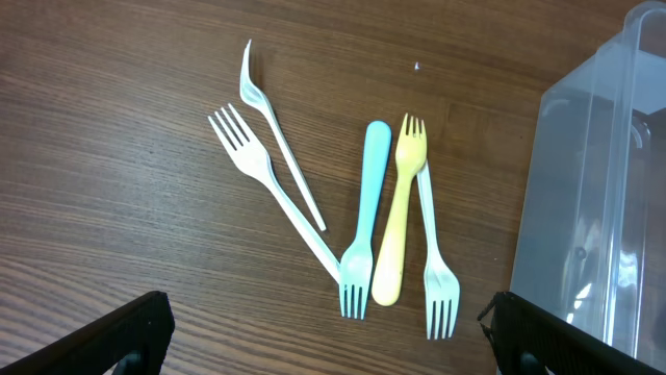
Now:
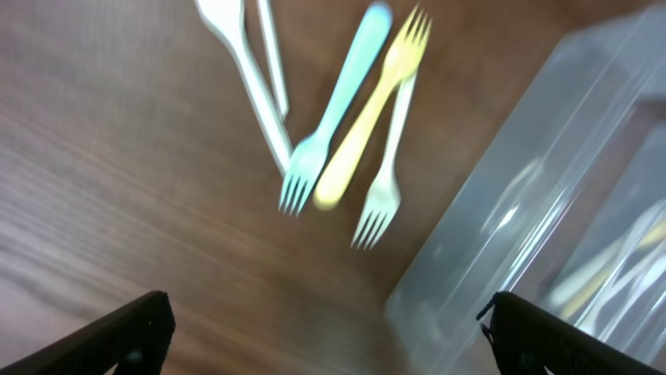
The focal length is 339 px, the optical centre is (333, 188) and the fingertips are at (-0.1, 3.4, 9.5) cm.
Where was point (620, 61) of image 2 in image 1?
[599, 96]
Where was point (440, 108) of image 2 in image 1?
[461, 183]
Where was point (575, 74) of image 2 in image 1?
[569, 119]
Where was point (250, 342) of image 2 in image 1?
out of view
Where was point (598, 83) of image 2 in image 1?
[592, 119]
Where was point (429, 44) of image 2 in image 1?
[428, 135]
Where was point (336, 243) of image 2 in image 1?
[410, 341]
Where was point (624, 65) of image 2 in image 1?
[604, 97]
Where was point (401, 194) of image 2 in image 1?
[457, 271]
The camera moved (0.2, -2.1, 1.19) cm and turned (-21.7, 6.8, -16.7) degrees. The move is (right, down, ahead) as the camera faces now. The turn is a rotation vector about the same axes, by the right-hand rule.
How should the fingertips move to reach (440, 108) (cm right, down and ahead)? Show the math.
Match in image 1: (461, 183)
Lens distortion: small
With the camera's turn undone = (461, 183) rotated by (21.7, -6.8, 16.7) degrees = (438, 86)
Disparity in y = 86 - 108 = -22 px
Pixels from centre = 86 - 188 = -102 px
Depth = (focal length · move down - pixels from centre · move ahead) / disparity = (339 · (-2.1) - (-102) · 1.19) / (-22) = (-711.9 - (-121.38)) / (-22) = -590.52 / (-22) = 26.8 cm
Right of the camera = (x - centre x) · depth / focal length = (440 - 333) · 26.8 / 339 = 8.5 cm
Down from the camera = (y - centre y) · depth / focal length = (108 - 188) · 26.8 / 339 = -6.3 cm
Offset = (right, down, depth) - fingertips = (8.5, -6.3, 26.8) - (-0.1, 3.4, 9.5) = (8.6, -9.7, 17.3) cm
Would closing now pinch that exact spot? no
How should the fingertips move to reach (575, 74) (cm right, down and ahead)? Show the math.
Match in image 1: (569, 119)
Lens distortion: small, but the point shifts too little to triangulate reliably
Estimated depth ≈ 24.9 cm
Right of the camera ≈ 18.1 cm
Down from the camera ≈ -8.5 cm
Offset = (right, down, depth) - fingertips = (18.1, -8.5, 24.9) - (-0.1, 3.4, 9.5) = (18.2, -11.9, 15.4) cm
Would closing now pinch that exact spot? no
